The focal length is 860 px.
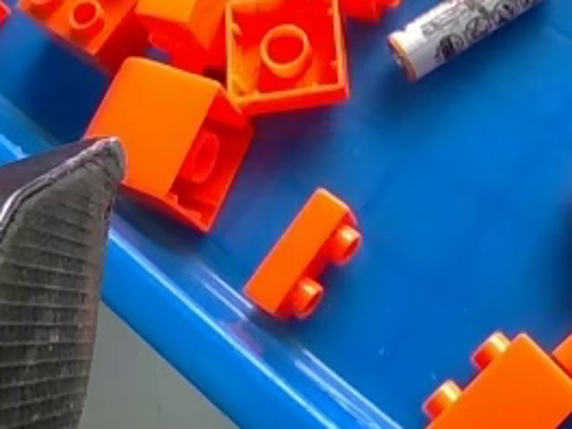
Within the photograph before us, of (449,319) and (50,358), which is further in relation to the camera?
(449,319)

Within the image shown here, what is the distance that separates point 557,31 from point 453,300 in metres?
0.073

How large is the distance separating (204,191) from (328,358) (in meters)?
0.050

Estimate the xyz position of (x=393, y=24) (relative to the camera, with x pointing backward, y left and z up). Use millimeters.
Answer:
(-219, -28, 50)

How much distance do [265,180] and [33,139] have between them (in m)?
0.066

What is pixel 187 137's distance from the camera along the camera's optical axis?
0.199 meters

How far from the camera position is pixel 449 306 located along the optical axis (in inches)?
7.83

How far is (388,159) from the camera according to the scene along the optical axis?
0.694ft

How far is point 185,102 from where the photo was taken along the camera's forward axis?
0.661 ft

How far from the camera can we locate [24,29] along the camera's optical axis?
9.80 inches

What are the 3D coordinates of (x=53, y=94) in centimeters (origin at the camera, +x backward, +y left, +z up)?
(-24.0, 6.4, 3.4)

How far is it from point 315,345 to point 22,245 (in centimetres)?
13.4

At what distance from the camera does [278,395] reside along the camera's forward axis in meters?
0.139

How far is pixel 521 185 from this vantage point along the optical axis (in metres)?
0.202

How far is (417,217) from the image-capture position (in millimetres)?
206

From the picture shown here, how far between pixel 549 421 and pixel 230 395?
71 millimetres

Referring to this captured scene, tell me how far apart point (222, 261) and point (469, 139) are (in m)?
0.068

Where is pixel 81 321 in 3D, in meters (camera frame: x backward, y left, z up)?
(-0.091, 0.021, -0.011)

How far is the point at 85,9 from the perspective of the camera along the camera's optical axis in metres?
0.225

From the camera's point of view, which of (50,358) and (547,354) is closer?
(50,358)

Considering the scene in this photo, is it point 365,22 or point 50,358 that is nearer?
point 50,358
